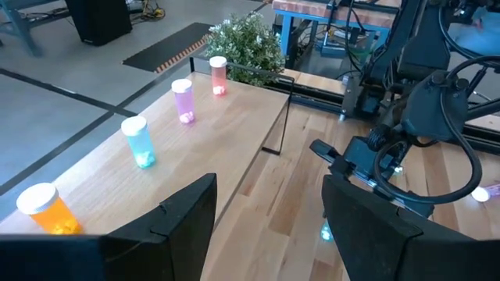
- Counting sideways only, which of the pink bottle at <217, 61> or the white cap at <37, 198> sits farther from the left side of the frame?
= the pink bottle
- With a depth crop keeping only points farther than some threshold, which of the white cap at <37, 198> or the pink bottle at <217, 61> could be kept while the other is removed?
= the pink bottle
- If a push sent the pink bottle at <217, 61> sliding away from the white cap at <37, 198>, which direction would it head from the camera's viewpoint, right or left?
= right
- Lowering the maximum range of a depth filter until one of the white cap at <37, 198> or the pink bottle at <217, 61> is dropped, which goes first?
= the pink bottle
